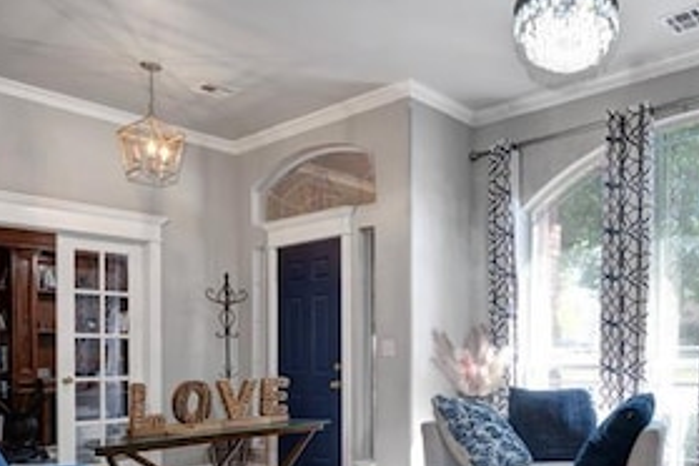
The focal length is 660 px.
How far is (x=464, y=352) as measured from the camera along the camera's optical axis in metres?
4.68

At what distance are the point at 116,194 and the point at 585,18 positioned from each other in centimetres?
421

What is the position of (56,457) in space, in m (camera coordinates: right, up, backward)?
(-2.15, -1.77, -5.60)

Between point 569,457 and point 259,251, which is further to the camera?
point 259,251

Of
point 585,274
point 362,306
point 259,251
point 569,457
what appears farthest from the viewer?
point 259,251

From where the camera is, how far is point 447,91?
510 cm

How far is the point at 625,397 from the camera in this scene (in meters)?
3.89

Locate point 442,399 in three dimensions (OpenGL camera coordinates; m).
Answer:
(0.49, -0.89, -3.43)

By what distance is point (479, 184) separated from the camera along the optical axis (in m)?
5.31

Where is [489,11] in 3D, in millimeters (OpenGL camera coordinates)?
(824, 1226, -3902)

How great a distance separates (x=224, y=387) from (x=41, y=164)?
2.63 metres

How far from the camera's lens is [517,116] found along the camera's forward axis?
202 inches

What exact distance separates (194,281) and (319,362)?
4.35 ft

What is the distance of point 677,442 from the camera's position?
3854mm

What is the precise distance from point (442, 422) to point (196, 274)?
3.43 m

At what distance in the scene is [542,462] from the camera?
3.43 m

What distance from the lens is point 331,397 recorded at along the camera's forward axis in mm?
5468

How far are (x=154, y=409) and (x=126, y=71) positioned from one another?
2.59m

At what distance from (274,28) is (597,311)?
2.70 m

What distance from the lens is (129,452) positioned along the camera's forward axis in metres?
3.33

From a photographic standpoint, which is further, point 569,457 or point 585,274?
point 585,274

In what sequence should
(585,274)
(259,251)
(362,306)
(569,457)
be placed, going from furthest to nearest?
(259,251) > (362,306) > (585,274) > (569,457)

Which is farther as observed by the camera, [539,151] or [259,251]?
[259,251]
